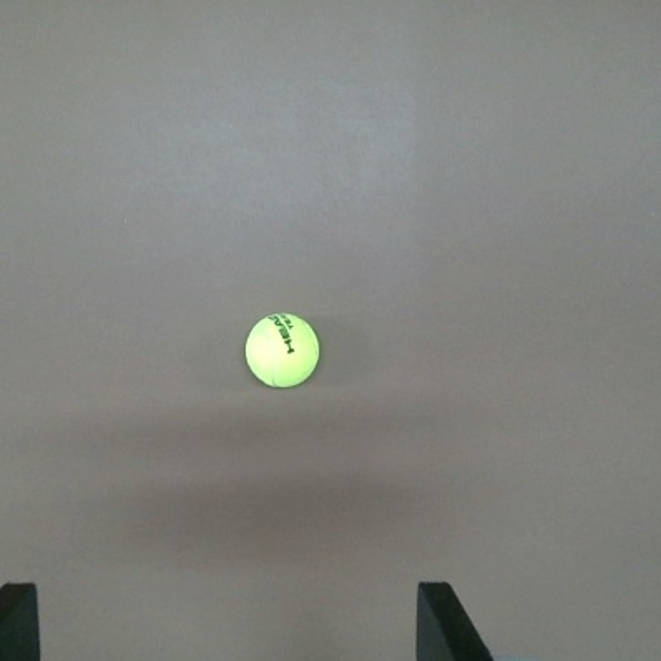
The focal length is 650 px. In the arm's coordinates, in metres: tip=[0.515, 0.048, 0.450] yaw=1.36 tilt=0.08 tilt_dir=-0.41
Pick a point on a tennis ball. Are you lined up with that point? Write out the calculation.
Tennis ball: at (283, 341)
Where the gripper would land: (266, 346)
Offset right in the image ≈ 0.014 m
Offset up in the image ≈ 0.004 m
Image right, in the arm's axes = (cos(yaw), sin(yaw)) = (cos(1.36), sin(1.36)) = (0.209, 0.978)
Image up, in the arm's axes = (-sin(yaw), cos(yaw)) = (-0.978, 0.209)
Move = offset right × image right + offset up × image up = 0.014 × (0.209, 0.978) + 0.004 × (-0.978, 0.209) = (-0.001, 0.015) m
Goal = tip + move = (0.515, 0.048) + (-0.001, 0.015) = (0.514, 0.063) m
Length of the move = √((-0.001)² + 0.015²) = 0.015 m
Lined up (within 0.02 m)? 0.015 < 0.02, so yes
